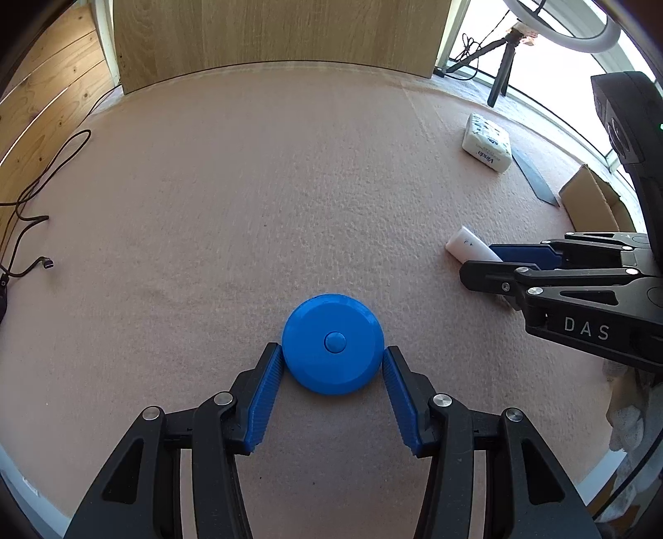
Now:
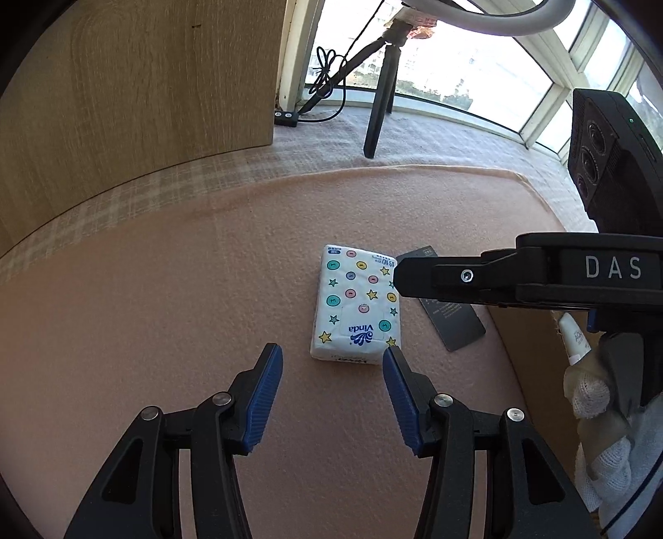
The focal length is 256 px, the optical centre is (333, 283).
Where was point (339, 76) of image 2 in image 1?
[475, 55]
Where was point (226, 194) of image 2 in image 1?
[408, 84]
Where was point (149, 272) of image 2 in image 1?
[361, 91]
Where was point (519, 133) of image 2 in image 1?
[605, 157]
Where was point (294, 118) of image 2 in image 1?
[443, 72]
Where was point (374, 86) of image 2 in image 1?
[496, 72]
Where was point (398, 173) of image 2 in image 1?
[508, 121]
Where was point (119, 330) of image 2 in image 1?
[336, 102]
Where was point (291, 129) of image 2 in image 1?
[440, 78]
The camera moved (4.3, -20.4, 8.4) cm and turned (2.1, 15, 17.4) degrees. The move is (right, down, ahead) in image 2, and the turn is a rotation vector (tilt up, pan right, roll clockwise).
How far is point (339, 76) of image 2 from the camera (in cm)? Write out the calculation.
Same point in image 1: (475, 55)
Lens distortion: too large to triangulate
Depth ~ 26.2 cm
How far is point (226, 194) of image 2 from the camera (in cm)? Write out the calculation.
Same point in image 1: (408, 84)
Lens distortion: too large to triangulate
Depth ~ 21.1 cm
